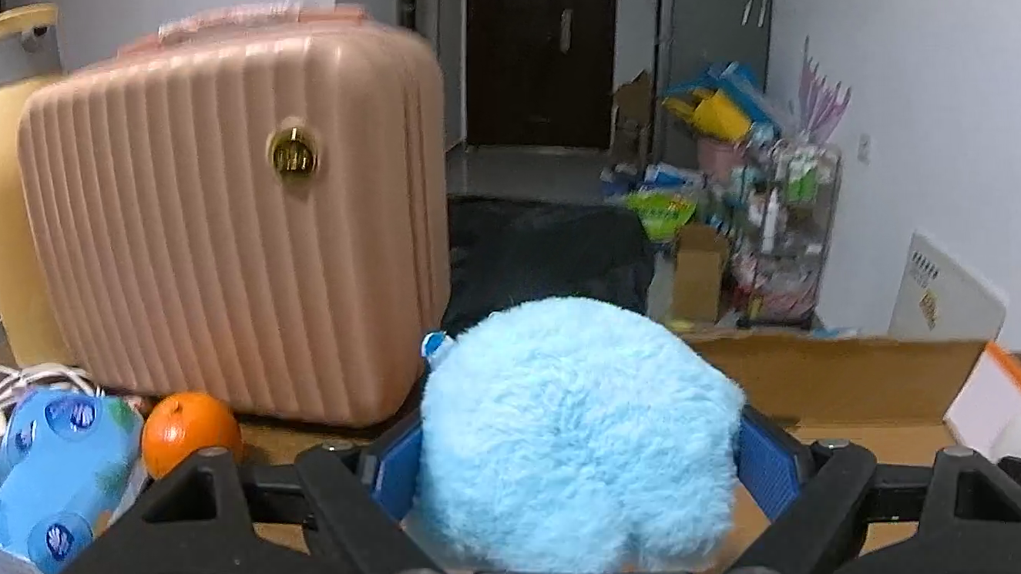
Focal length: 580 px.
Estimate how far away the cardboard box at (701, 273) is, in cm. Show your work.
Physical size: about 17.3 cm
Opposite edges: (674, 271), (723, 275)
Apparent size = sqrt((723 - 674)^2 + (275 - 271)^2) = 49 px
Distance from the camera = focal length * physical size / apparent size = 580 * 17.3 / 49 = 204.8 cm
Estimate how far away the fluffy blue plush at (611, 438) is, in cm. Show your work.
Physical size: about 7.2 cm
Opposite edges: (424, 426), (734, 447)
Apparent size = sqrt((734 - 424)^2 + (447 - 426)^2) = 311 px
Distance from the camera = focal length * physical size / apparent size = 580 * 7.2 / 311 = 13.4 cm
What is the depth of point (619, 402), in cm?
12.7
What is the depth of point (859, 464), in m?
0.092
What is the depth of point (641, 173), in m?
3.054
